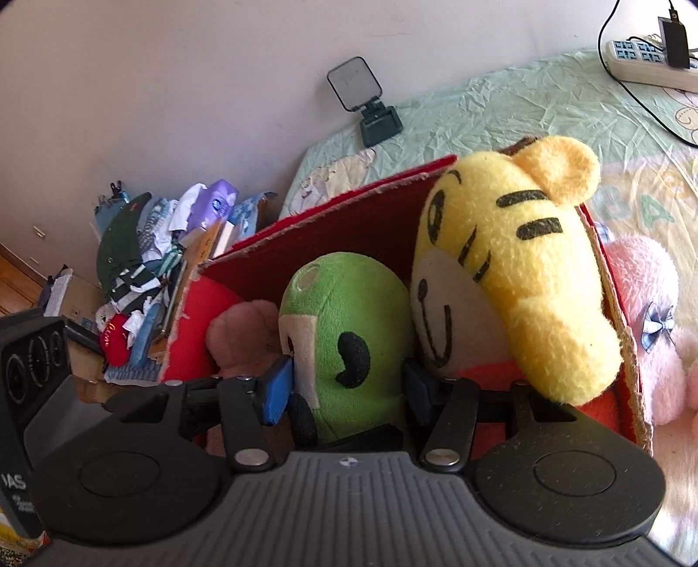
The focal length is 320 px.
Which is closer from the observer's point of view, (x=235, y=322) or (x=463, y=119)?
(x=235, y=322)

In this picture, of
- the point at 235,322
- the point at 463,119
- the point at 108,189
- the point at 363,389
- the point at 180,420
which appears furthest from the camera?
the point at 108,189

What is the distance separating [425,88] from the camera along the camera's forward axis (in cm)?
48.4

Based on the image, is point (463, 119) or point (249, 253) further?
point (463, 119)

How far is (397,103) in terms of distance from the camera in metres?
0.52

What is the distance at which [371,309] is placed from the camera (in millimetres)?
130

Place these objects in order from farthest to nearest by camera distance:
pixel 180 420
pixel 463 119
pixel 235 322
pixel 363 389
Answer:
pixel 463 119 → pixel 235 322 → pixel 363 389 → pixel 180 420

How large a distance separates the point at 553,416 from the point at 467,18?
550 millimetres

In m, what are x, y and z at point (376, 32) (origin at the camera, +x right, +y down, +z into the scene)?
(0.041, -0.404, 0.410)

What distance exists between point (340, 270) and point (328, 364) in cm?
3.8

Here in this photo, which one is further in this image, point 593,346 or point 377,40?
point 377,40

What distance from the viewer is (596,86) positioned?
0.946 ft

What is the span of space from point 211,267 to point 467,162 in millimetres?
233

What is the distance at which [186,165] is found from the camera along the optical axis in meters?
0.69

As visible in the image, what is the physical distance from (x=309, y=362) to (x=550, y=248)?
0.314 ft

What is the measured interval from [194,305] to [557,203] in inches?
10.76

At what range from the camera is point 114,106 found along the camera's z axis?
53.4cm

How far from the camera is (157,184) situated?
2.453ft

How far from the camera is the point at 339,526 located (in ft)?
0.13

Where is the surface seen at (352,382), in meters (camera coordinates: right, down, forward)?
(0.001, 0.038, 0.121)

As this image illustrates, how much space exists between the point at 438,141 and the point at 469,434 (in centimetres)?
41.9

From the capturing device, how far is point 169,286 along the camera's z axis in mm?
648

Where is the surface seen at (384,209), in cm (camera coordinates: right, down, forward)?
(2.1, -4.5, 19.8)
